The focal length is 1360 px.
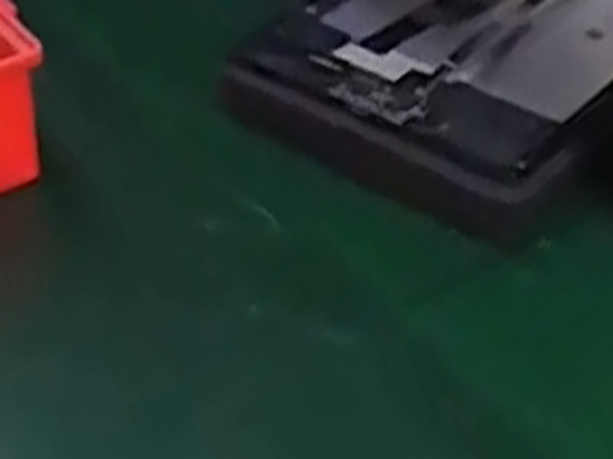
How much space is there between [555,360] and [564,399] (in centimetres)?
1.7

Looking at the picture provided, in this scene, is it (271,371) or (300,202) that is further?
(300,202)

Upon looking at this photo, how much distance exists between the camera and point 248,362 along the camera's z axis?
465mm

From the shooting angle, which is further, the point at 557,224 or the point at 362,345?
the point at 557,224

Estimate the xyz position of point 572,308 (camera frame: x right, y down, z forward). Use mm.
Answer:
(98, 29, 510)

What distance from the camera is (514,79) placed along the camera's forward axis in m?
0.585

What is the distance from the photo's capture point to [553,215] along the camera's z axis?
53.9cm

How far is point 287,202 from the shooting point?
54.0cm

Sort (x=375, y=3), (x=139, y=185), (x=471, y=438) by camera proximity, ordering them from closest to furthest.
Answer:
1. (x=471, y=438)
2. (x=139, y=185)
3. (x=375, y=3)

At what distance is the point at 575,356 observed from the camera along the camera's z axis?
49.3 cm

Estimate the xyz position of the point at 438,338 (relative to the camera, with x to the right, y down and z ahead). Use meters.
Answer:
(0.047, 0.039, 0.495)

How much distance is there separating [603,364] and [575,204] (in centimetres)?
8.0

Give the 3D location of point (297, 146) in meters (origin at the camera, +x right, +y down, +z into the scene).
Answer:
(-0.004, -0.034, 0.560)

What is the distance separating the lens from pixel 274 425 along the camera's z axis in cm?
44.6

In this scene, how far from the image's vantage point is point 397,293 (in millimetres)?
509

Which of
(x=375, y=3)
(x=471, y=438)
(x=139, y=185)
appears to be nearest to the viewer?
(x=471, y=438)

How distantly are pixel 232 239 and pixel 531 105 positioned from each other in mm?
147

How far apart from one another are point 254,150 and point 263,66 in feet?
0.135

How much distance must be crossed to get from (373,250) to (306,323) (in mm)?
52

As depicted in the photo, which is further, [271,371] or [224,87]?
[224,87]

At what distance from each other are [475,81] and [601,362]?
14.6 cm

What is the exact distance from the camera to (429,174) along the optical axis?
1.807 ft

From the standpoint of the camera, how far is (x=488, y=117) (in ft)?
1.856
